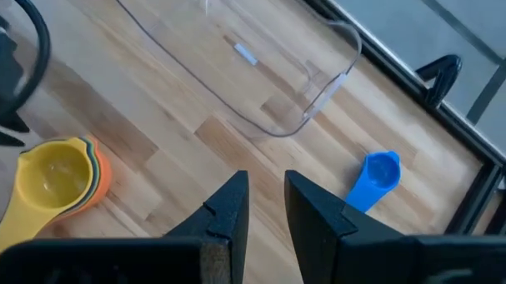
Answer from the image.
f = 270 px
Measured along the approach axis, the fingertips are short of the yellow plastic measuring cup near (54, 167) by 0.16 meters.
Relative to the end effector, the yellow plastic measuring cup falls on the left.
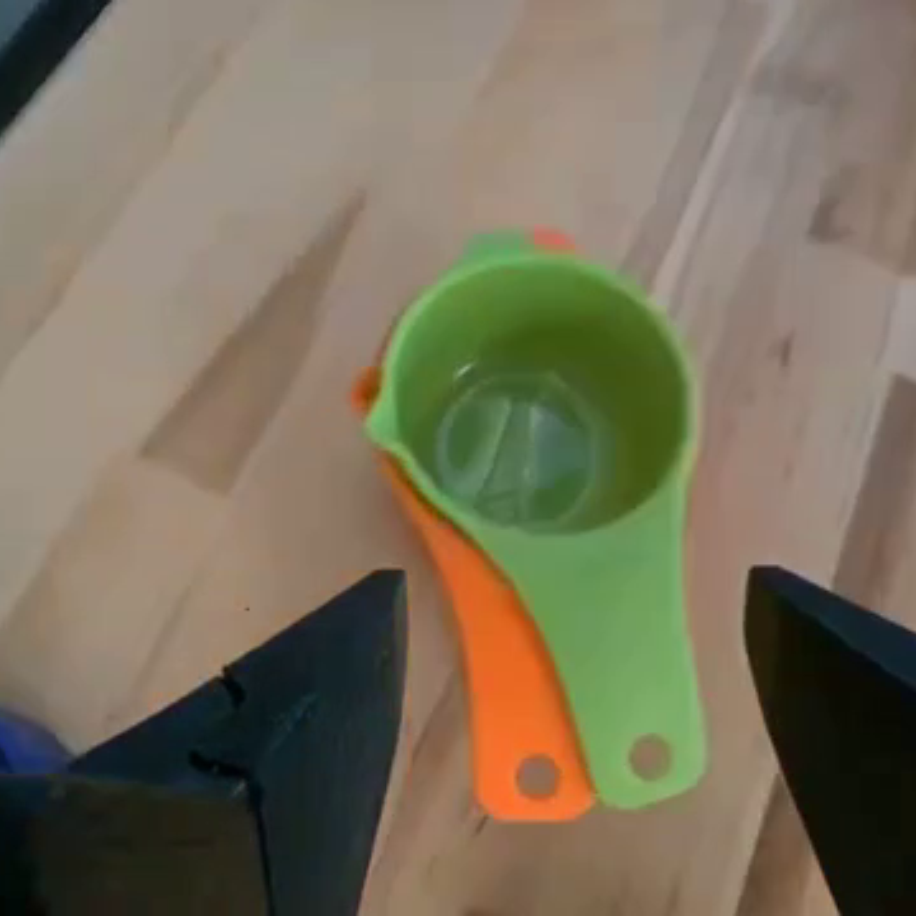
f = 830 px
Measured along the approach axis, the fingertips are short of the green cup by 0.15 meters.
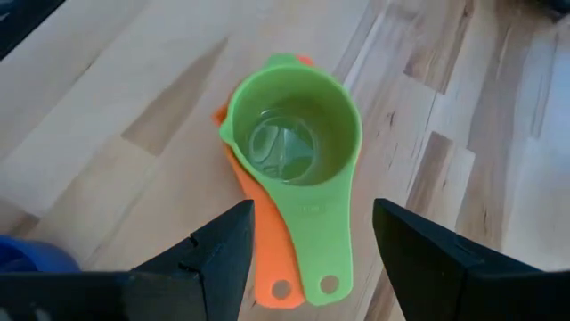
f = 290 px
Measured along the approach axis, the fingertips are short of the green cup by 0.12 meters.
